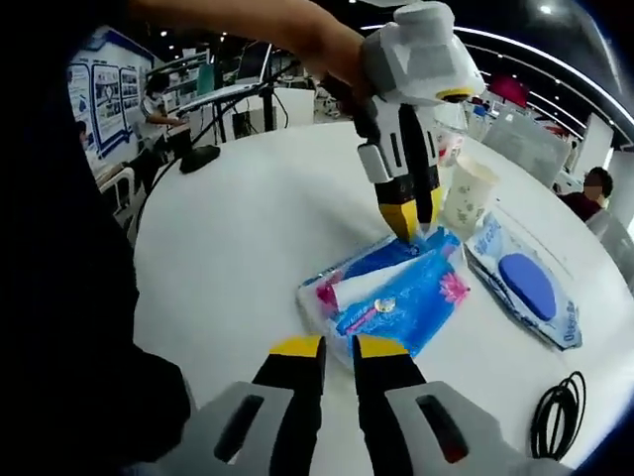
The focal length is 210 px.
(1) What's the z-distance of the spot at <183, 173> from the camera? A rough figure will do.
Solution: 353 millimeters.
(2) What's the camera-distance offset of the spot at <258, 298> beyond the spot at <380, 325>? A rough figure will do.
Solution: About 34 millimeters.
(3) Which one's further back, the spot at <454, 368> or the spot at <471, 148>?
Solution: My answer is the spot at <471, 148>.
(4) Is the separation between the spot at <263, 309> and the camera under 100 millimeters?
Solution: Nope
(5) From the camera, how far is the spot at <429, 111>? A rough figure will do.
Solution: The camera is 153 millimeters from the spot at <429, 111>.
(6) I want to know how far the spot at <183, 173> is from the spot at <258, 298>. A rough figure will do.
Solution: About 371 millimeters apart.
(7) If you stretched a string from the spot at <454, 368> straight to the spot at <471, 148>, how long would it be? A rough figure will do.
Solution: Around 815 millimeters, point to point.
